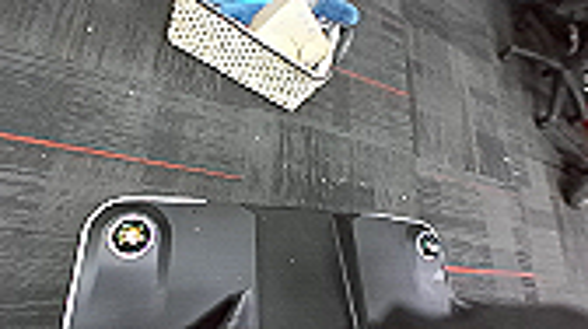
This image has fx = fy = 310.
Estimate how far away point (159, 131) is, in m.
0.727
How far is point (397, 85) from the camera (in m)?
1.182
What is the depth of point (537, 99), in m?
1.728
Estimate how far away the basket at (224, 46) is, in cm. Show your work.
Physical size: about 37.5 cm
Opposite edges: (174, 24), (318, 87)
Apparent size = sqrt((318 - 174)^2 + (87 - 24)^2) = 157 px
Depth = focal length * physical size / apparent size = 310 * 37.5 / 157 = 74.0 cm
